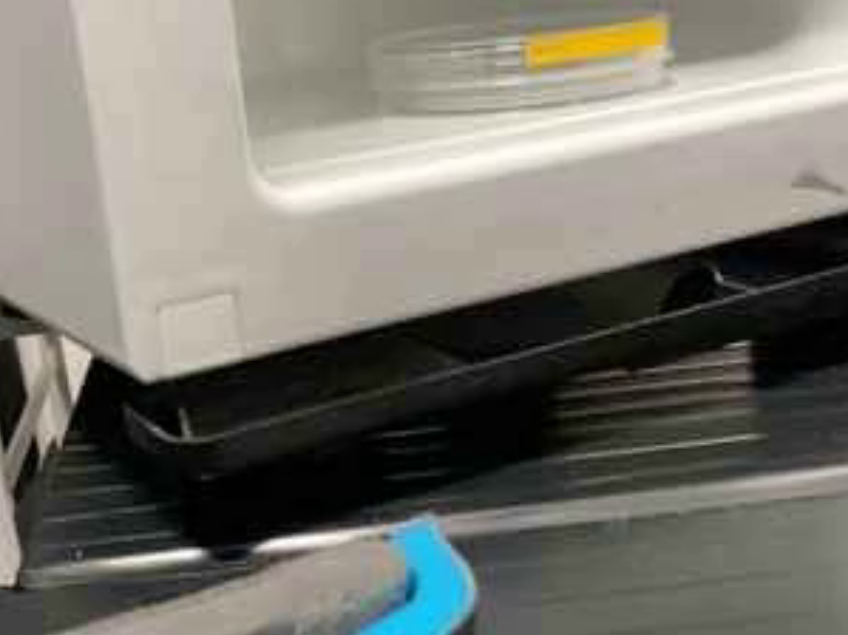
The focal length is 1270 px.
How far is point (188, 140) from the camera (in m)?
0.267
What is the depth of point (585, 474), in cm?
29.5
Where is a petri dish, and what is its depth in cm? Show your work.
Pixel: (574, 55)
Endpoints: (373, 77), (669, 48)
Apparent size = sqrt((669 - 373)^2 + (77 - 48)^2) = 297 px
Actual size: about 8.7 cm
Distance = focal length * actual size / apparent size = 1270 * 8.7 / 297 = 37.2 cm
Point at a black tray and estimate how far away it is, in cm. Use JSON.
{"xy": [846, 279], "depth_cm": 34.3}
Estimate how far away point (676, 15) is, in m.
0.516
